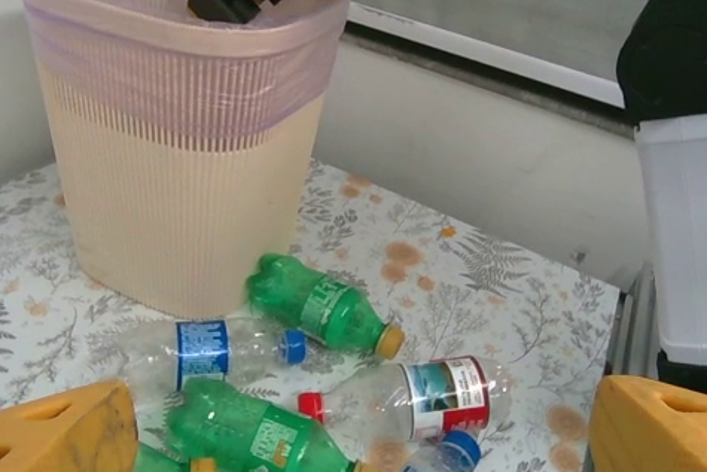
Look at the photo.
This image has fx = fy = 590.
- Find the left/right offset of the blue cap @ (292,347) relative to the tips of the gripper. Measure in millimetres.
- About 58mm left.
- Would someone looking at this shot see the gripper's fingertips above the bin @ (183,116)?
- No.
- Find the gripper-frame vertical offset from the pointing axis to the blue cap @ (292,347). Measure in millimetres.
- It's 277mm down.
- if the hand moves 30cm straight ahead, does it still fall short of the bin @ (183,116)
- Yes
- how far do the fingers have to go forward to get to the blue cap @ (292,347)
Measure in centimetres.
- The blue cap @ (292,347) is 34.1cm ahead.
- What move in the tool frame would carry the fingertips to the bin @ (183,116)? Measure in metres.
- You'd move 0.133m left, 0.069m down and 0.357m forward.
